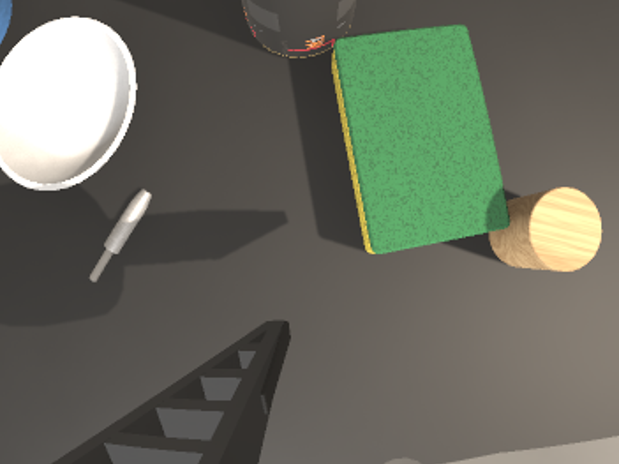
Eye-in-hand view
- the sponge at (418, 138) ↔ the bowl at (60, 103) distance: 17.7 centimetres
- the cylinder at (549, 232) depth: 18.6 centimetres
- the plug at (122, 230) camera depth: 23.0 centimetres
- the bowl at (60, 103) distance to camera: 23.6 centimetres
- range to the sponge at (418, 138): 20.6 centimetres
